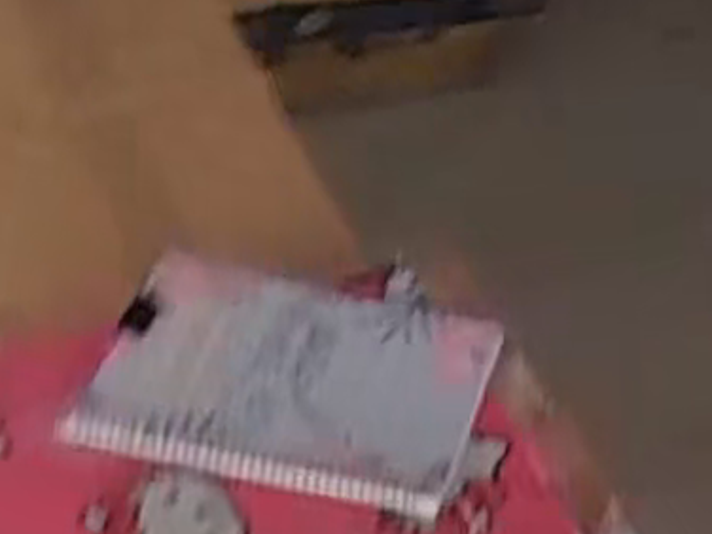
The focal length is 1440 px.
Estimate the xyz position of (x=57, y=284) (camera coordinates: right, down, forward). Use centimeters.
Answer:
(-23.6, 1.5, 119.1)

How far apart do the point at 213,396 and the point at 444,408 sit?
0.435 feet

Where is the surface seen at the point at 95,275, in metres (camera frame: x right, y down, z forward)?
(-0.207, 0.007, 1.194)

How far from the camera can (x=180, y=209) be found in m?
1.19

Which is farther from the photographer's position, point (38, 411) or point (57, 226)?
point (57, 226)

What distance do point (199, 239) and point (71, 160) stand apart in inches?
5.28

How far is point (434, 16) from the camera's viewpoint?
237.2cm

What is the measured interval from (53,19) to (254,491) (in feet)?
1.57

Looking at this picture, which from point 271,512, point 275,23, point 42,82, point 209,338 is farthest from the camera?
point 275,23

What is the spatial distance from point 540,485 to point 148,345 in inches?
9.56

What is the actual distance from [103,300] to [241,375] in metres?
0.39

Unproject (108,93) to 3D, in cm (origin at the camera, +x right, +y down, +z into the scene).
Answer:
(-18.9, -13.4, 115.1)

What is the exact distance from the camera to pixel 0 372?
83.7cm

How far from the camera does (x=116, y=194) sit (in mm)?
1182

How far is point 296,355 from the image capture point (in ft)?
2.83

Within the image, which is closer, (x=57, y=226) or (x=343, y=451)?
(x=343, y=451)

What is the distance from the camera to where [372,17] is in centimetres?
232.3

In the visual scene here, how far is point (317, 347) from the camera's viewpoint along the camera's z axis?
86.6 cm

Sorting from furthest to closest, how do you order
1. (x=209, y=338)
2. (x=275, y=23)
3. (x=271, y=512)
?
(x=275, y=23), (x=209, y=338), (x=271, y=512)

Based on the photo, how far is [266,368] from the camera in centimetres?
85.2

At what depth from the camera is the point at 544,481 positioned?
2.685 feet

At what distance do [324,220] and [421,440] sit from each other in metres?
0.46

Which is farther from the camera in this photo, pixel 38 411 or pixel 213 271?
pixel 213 271
